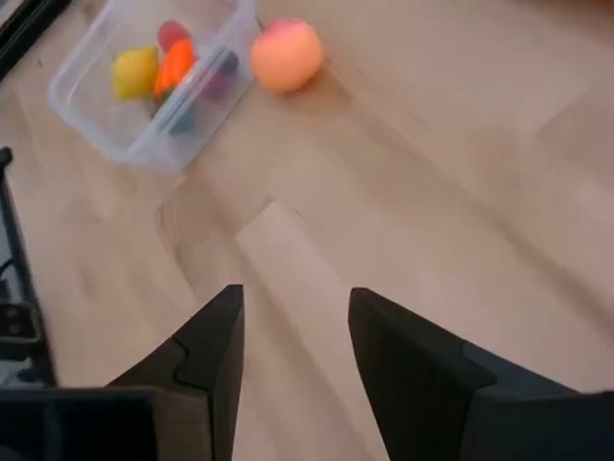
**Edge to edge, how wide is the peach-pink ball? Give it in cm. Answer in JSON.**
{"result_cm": 5.3}

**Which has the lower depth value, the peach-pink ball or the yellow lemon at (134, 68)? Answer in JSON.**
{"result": "peach-pink ball"}

